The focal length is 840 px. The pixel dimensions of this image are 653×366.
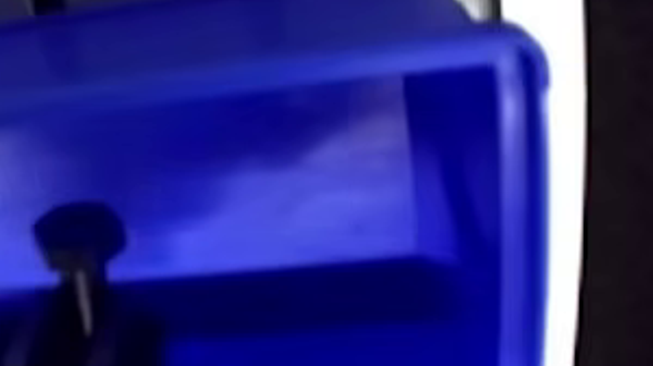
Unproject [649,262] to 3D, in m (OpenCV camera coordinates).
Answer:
(0.503, 0.116, 1.221)

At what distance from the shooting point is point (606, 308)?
1.256 meters

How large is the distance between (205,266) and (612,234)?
1.091m

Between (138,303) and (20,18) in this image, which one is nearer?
(20,18)

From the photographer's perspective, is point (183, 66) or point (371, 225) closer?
point (183, 66)

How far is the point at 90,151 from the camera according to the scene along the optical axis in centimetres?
19.9

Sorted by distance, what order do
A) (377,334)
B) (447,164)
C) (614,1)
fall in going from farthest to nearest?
(614,1)
(377,334)
(447,164)

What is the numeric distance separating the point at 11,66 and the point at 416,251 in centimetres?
11.2

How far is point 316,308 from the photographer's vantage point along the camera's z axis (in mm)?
212

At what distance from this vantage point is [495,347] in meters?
0.146

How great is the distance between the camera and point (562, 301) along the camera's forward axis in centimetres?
21.9

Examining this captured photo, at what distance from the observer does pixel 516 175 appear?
0.127m

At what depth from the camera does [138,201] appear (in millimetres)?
205

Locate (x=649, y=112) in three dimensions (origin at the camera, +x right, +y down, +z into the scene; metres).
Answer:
(0.458, -0.104, 1.117)

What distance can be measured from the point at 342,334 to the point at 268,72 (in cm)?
10.6

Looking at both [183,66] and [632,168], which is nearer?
[183,66]

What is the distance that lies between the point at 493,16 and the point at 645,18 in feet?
3.178

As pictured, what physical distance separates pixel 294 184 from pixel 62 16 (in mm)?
68

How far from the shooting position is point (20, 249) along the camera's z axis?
0.210 m

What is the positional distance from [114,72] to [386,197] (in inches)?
3.80

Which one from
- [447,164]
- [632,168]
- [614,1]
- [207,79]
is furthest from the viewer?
[632,168]

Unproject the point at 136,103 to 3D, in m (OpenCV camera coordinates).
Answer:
(-0.027, -0.012, 0.119)

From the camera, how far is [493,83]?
12.6cm
